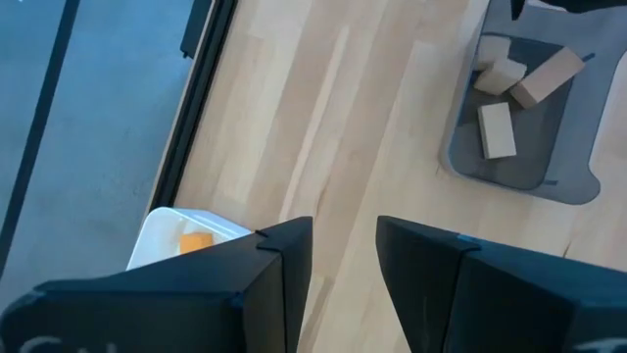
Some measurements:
If you listed the objects in the order a Hebrew reader scans a line, which comes first, the pale tan block at <495, 119> or the orange block at <199, 238>?
1: the pale tan block
2: the orange block
1: the pale tan block
Of the two ends of the x-interval covering the orange block at <199, 238> and the pale tan block at <495, 119>, which, right or left, is set by the orange block at <199, 238>?
1: left
2: right
1: left
